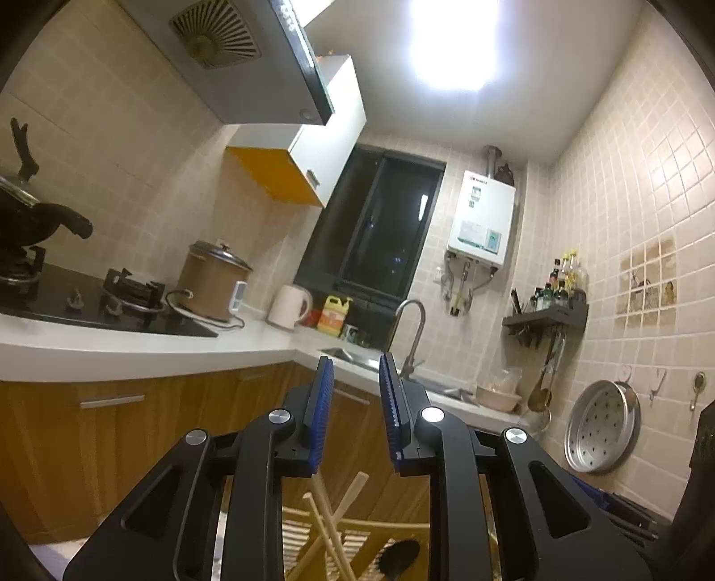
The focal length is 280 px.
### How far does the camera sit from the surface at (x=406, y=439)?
72 mm

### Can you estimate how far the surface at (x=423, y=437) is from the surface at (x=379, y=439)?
973 mm

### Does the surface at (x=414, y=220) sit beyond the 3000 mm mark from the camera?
no

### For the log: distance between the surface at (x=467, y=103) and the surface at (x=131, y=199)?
1716 mm

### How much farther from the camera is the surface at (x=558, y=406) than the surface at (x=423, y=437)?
678 mm

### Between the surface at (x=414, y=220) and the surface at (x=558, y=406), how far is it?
1327 mm

